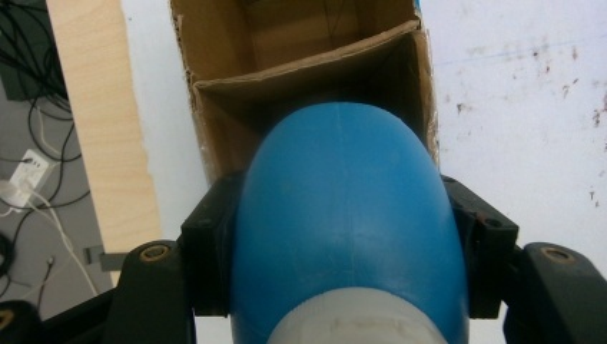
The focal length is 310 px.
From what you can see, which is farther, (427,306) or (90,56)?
(90,56)

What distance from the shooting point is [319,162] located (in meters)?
0.08

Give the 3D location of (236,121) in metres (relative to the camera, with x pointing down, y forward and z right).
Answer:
(-0.030, 0.179, -0.039)

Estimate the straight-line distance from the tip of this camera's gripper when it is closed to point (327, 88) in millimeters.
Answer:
150

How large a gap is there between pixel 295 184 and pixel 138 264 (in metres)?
0.04

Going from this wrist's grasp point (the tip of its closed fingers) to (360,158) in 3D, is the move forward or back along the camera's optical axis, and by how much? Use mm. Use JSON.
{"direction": "back", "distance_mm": 36}

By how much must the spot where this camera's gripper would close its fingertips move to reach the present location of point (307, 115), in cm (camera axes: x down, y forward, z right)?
(-2.4, -2.2, -0.9)

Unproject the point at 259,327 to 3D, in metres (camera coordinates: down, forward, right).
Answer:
(0.032, 0.065, -0.009)

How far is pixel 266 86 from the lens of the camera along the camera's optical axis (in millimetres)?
157

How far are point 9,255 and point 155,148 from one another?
4.096 ft

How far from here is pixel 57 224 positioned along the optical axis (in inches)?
42.48

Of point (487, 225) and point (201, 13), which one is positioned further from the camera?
point (201, 13)

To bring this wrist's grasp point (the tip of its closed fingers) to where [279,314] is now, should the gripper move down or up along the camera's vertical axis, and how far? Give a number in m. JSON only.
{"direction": "down", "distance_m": 0.022}

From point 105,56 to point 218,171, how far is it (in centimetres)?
27.3

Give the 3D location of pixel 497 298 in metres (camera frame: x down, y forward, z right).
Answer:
(0.031, 0.077, 0.048)

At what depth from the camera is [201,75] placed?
142 millimetres

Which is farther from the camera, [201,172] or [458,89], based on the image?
[201,172]

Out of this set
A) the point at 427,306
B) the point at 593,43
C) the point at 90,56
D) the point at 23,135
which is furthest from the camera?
the point at 23,135

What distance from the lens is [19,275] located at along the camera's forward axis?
1116 millimetres

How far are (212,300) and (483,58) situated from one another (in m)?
0.30

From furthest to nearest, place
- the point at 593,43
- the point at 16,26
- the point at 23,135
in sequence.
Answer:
1. the point at 23,135
2. the point at 16,26
3. the point at 593,43

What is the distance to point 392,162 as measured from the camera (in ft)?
0.26

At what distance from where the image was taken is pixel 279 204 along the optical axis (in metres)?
0.07

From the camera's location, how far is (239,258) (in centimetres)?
7.3

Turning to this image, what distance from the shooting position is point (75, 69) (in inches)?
12.86

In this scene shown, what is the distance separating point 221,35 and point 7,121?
128.4 centimetres

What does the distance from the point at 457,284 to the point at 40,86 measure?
1.30 m
